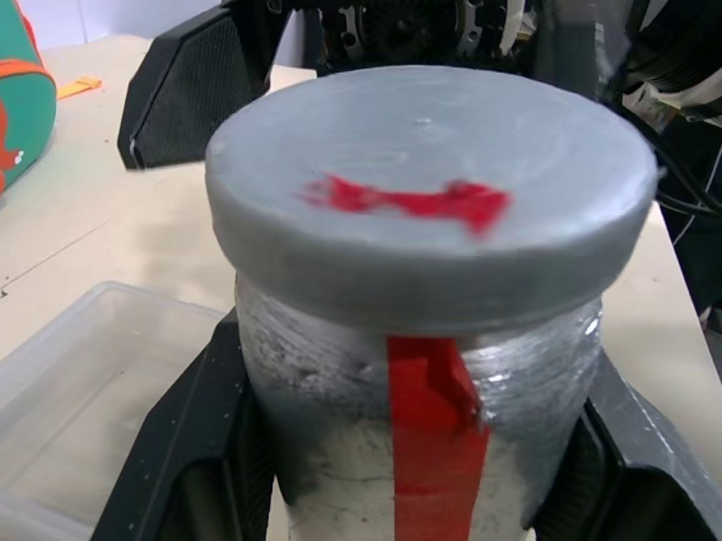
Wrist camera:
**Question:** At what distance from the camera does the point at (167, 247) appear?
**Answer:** 0.328 m

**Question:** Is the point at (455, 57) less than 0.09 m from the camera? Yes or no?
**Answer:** no

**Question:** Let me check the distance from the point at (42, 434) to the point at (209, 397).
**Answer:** 0.187 m

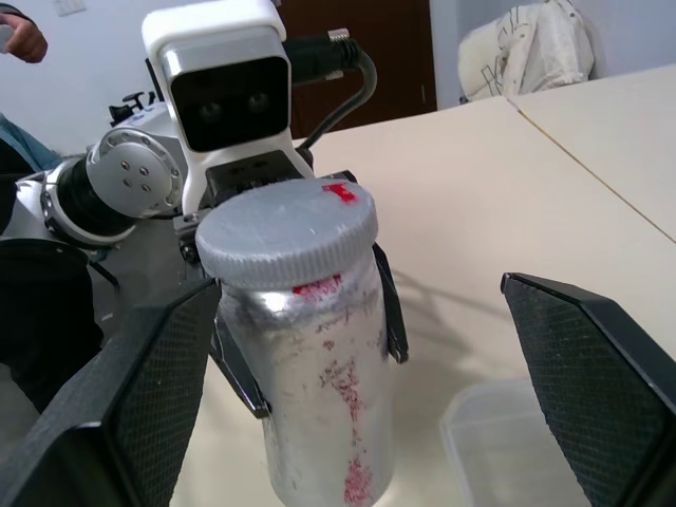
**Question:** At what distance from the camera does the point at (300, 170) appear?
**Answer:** 0.177 m

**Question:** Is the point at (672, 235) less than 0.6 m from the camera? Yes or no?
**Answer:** yes

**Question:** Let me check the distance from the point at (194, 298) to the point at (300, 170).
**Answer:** 0.104 m

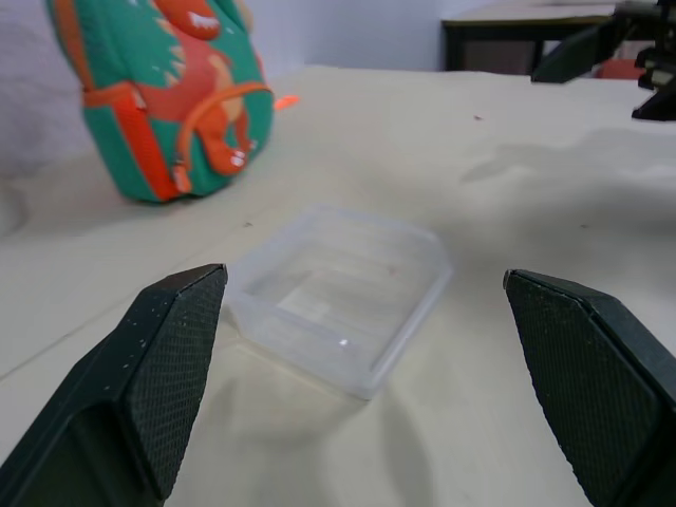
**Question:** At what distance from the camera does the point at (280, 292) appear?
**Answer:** 0.282 m

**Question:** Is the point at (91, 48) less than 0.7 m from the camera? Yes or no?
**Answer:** yes

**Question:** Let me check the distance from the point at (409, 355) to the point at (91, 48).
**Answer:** 0.335 m

